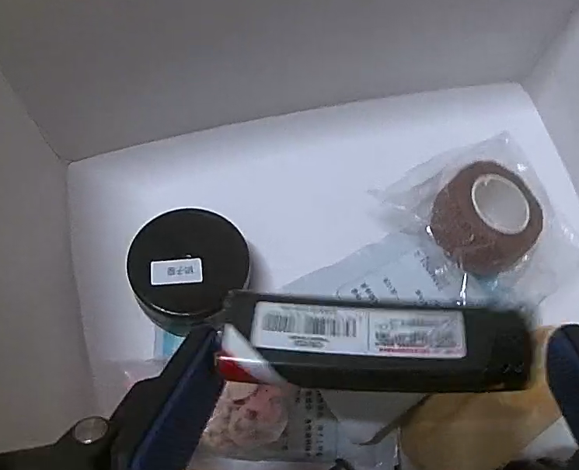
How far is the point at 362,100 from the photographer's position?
0.235m

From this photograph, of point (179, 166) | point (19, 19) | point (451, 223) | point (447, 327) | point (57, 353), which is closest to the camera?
point (447, 327)

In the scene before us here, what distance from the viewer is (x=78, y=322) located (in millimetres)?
189

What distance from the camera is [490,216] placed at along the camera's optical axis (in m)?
0.183

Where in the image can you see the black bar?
[378, 348]

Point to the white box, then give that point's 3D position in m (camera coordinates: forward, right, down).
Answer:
[248,45], at (0.177, -0.018, -0.073)

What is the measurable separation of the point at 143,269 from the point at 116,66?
77 mm

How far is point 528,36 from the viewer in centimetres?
20.1

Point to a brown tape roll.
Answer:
(487, 216)

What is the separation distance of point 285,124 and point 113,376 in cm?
14.0

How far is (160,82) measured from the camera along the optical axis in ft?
0.605

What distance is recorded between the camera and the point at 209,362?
0.361 feet

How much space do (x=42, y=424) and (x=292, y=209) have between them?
0.138 m

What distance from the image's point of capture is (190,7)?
0.493 feet

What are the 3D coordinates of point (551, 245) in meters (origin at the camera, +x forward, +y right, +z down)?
(0.210, 0.128, 0.006)

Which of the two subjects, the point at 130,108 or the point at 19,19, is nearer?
the point at 19,19

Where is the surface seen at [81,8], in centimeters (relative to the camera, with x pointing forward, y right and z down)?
(13.7, -7.3, -7.3)

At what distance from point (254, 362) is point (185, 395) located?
0.78 inches

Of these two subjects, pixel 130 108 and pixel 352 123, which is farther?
pixel 352 123

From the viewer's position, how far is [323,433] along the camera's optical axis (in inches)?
6.81

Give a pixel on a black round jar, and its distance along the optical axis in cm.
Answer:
[189,274], 17.9 cm
